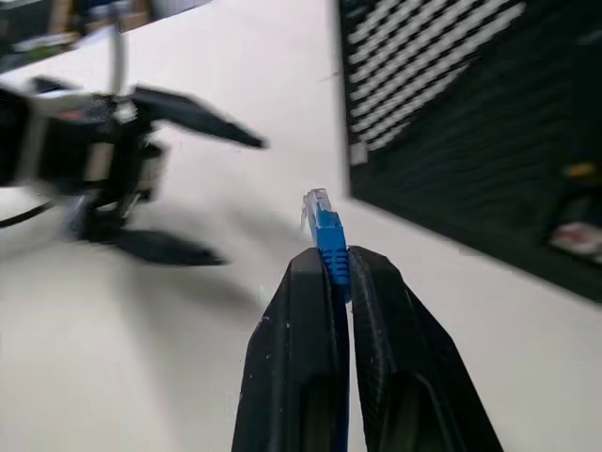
The camera's distance to point column 384, row 201 comes out to 25.0 cm.
The segment joining point column 372, row 75 and point column 434, row 249 has a length of 11.5 cm.
The actual distance between point column 271, row 317 and point column 530, row 23 is close to 14.5 cm.
Of point column 271, row 317 and point column 372, row 75, the one sitting further away is point column 372, row 75.
Point column 154, row 387 sits 19.6 cm from the camera.
Between point column 436, row 193 and point column 530, row 23, the nearer to the camera turns out to be point column 530, row 23.
The picture puts point column 434, row 249 at a depth of 23.9 cm.
Point column 436, row 193 lies at a distance from point column 384, row 201 of about 4.0 cm.
